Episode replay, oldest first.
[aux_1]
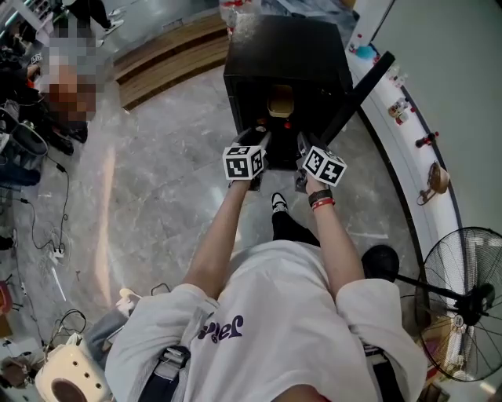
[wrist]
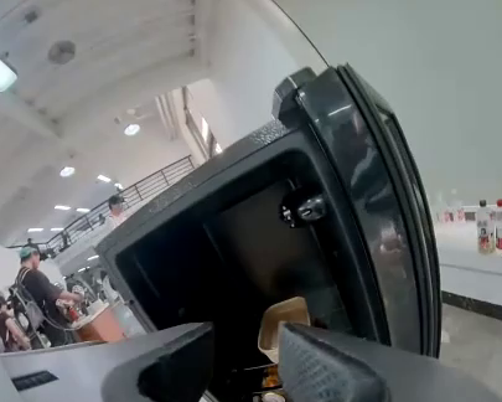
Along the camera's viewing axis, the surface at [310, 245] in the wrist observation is 51.6 cm out.
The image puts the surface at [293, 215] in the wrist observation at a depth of 25.4 cm.
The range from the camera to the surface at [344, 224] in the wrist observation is 19.0 cm.
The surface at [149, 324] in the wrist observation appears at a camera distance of 25.8 cm.
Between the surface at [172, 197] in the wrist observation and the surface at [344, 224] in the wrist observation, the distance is 20.2 cm.
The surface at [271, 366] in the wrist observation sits 36.5 cm from the camera.
